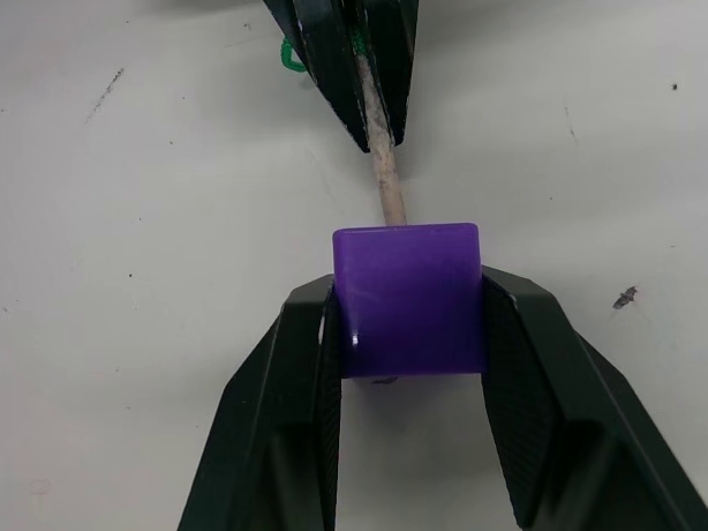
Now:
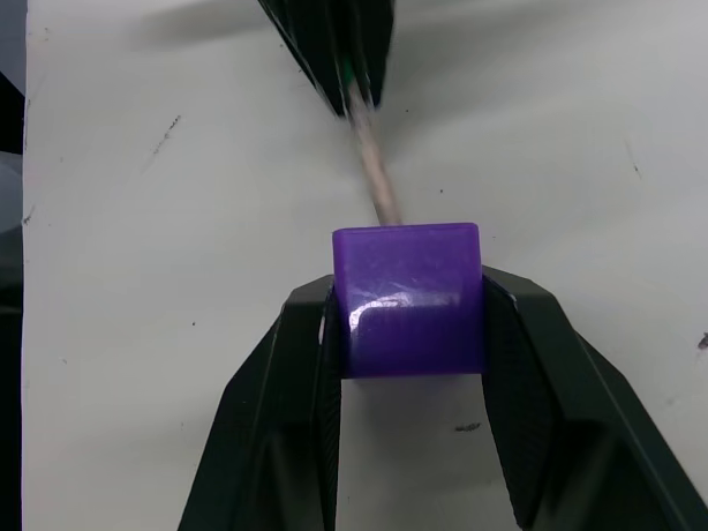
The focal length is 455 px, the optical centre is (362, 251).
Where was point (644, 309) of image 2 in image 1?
[565, 270]
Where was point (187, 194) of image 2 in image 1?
[127, 148]
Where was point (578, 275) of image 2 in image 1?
[504, 234]
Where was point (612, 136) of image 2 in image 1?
[553, 98]
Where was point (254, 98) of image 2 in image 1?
[197, 53]
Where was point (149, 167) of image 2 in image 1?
[91, 121]
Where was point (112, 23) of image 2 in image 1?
out of view
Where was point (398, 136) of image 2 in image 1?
hidden
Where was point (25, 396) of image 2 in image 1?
out of view
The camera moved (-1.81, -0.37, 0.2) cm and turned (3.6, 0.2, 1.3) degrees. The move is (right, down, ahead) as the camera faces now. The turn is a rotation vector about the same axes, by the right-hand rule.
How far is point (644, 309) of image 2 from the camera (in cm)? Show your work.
Match in image 1: (565, 270)
Lens distortion: small
Corrected for the turn = (565, 270) rotated by (-3.6, -0.2, -1.3) degrees = (565, 294)
Disparity in x = 565 - 644 = -79 px
Pixels from centre = 565 - 362 = 203 px
Depth = (focal length * move right - pixels from centre * move ahead) / disparity = (455 * (-1.81) - 203 * 0.2) / (-79) = (-823.55 - 40.6) / (-79) = -864.15 / (-79) = 10.9 cm
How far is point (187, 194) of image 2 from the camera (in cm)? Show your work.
Match in image 1: (127, 148)
Lens distortion: small
Corrected for the turn = (127, 148) rotated by (-3.6, -0.2, -1.3) degrees = (126, 183)
Disparity in x = 126 - 187 = -61 px
Pixels from centre = 126 - 362 = -236 px
Depth = (focal length * move right - pixels from centre * move ahead) / disparity = (455 * (-1.81) - (-236) * 0.2) / (-61) = (-823.55 - (-47.2)) / (-61) = -776.35 / (-61) = 12.7 cm
